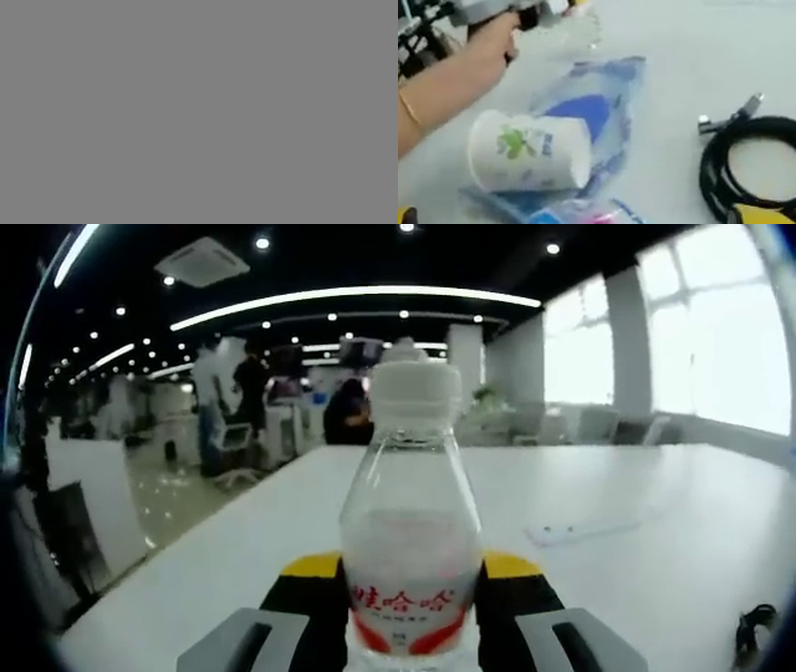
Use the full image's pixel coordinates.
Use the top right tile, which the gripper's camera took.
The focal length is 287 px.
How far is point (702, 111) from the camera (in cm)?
24.0
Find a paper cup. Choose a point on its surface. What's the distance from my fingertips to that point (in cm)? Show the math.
Where the fingertips would meet: pixel (593, 202), depth ≈ 12.8 cm
Paper cup: pixel (528, 151), depth ≈ 19.3 cm
Forward = object depth - fingertip depth = 19.3 - 12.8 = 6.5 cm
Right of the fingertips ≈ -4.0 cm
Down from the fingertips ≈ -1.0 cm
Straight-line distance = √(forward² + right² + down²) = √(6.5² + (-4.0)² + (-1.0)²) = 7.7 cm
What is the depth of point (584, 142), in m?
0.221
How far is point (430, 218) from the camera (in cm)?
25.8
